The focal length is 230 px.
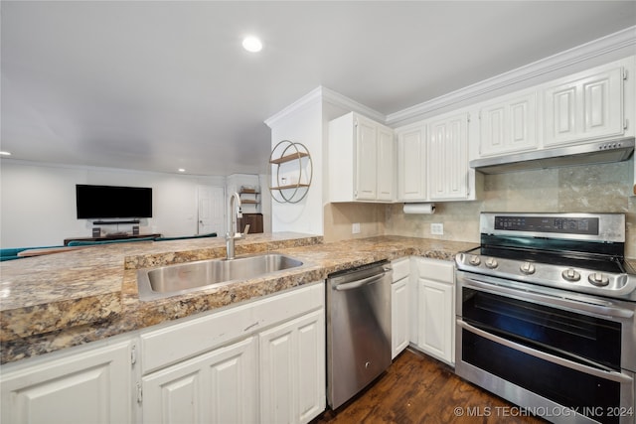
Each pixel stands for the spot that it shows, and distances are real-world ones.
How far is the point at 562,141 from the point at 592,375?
1.34m

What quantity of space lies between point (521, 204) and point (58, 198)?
8.21 meters

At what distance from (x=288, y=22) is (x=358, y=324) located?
6.12 feet

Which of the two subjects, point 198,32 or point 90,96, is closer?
point 198,32

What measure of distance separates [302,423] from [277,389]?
0.99ft

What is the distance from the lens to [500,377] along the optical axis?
146cm

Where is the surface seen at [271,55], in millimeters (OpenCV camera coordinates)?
(-325, -1106, 1644)

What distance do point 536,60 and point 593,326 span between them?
5.95 ft

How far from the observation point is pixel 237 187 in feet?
23.0

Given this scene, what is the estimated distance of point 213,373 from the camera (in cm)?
96

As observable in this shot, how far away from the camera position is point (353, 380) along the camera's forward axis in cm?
146

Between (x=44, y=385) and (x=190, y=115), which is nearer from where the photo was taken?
(x=44, y=385)

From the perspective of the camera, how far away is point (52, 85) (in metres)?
1.99

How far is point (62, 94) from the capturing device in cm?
215

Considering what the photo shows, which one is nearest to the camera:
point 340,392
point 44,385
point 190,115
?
point 44,385

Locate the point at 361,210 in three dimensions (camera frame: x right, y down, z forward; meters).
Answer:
(0.48, -0.02, 2.57)

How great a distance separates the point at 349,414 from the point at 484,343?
977 millimetres

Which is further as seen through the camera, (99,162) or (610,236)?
(99,162)

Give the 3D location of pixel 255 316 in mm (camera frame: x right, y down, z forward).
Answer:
(-285, 478, 1070)

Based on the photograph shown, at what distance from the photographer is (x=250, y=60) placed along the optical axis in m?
1.70

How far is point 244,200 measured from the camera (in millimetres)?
6859

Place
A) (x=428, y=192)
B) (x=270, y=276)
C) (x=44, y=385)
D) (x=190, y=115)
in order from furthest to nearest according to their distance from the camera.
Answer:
(x=190, y=115) → (x=428, y=192) → (x=270, y=276) → (x=44, y=385)

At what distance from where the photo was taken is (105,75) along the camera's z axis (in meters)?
1.87
